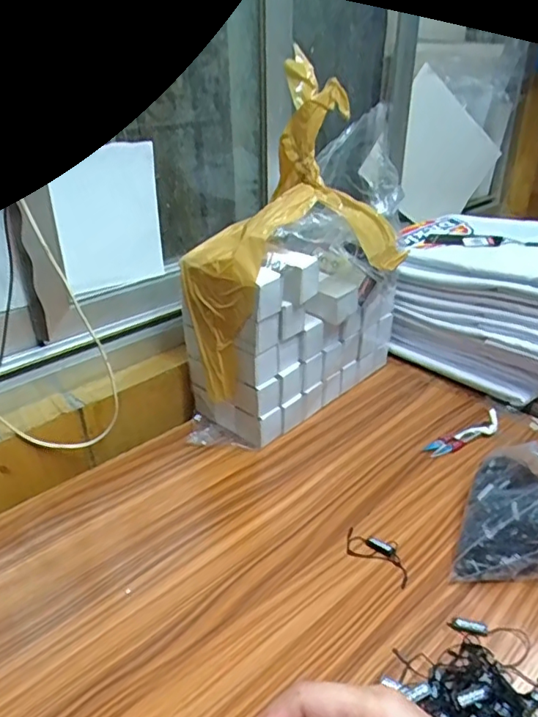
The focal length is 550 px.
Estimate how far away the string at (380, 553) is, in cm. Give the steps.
Edges: (346, 534), (407, 573)
True size: about 7.0 cm
Size in pixels = sqrt((407 - 346)^2 + (573 - 534)^2) = 72 px
Distance from the camera = focal length * true size / size in pixels = 550 * 7.0 / 72 = 53.5 cm
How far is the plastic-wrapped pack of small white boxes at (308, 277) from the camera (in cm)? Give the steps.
Edges: (380, 129), (222, 429)
True size: about 41.7 cm
Size in pixels = sqrt((380 - 222)^2 + (429 - 129)^2) = 339 px
Distance from the camera = focal length * true size / size in pixels = 550 * 41.7 / 339 = 67.7 cm
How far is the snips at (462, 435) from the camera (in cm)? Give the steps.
Edges: (422, 452), (496, 410)
True size: about 10.4 cm
Size in pixels = sqrt((496 - 422)^2 + (452 - 410)^2) = 85 px
Distance from the camera = focal length * true size / size in pixels = 550 * 10.4 / 85 = 67.3 cm
